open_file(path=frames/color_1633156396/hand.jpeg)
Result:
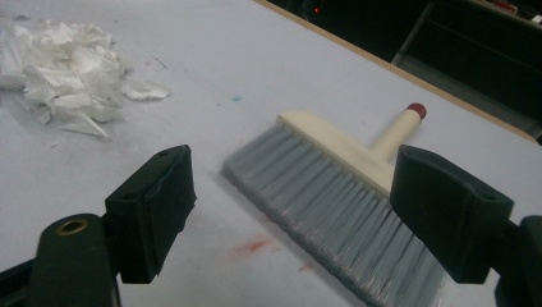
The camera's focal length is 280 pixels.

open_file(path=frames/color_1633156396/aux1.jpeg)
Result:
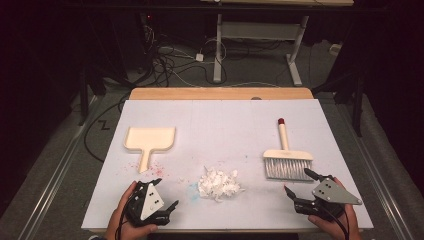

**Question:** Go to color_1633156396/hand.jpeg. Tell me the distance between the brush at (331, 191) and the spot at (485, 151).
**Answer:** roughly 247 mm

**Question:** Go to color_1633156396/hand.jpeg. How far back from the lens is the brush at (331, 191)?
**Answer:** roughly 190 mm

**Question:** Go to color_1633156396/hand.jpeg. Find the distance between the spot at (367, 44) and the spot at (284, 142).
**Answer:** roughly 1668 mm

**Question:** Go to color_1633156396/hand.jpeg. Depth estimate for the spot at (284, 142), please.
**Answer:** roughly 213 mm

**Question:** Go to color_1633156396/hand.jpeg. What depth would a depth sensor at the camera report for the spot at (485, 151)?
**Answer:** roughly 321 mm

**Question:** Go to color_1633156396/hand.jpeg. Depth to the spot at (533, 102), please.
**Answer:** roughly 1261 mm

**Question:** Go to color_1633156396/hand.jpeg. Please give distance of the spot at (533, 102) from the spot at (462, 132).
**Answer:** roughly 1348 mm

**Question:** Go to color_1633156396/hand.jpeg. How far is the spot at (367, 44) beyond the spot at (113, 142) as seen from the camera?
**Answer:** roughly 1456 mm

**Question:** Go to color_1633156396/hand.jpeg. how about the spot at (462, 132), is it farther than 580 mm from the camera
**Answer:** nope

